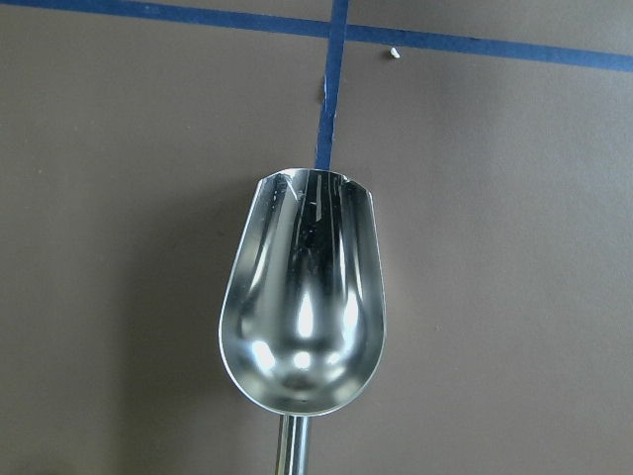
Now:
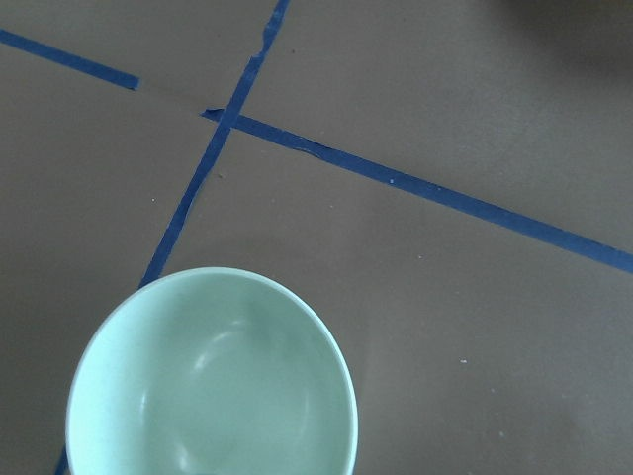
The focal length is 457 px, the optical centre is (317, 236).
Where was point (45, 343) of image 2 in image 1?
out of view
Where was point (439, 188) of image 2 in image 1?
out of view
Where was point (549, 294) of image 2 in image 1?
[46, 49]
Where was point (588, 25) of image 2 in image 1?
out of view
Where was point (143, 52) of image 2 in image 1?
out of view
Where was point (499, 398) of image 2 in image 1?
[31, 143]
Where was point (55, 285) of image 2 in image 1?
out of view
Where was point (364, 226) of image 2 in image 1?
out of view
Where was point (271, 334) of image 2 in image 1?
out of view
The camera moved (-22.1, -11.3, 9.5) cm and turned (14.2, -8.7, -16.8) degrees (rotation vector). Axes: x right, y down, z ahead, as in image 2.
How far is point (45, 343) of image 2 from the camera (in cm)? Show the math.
In image 1: out of view, so can't triangulate
Estimated depth ≈ 28.2 cm
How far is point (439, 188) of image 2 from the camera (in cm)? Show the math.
In image 1: out of view, so can't triangulate
Estimated depth ≈ 26.5 cm
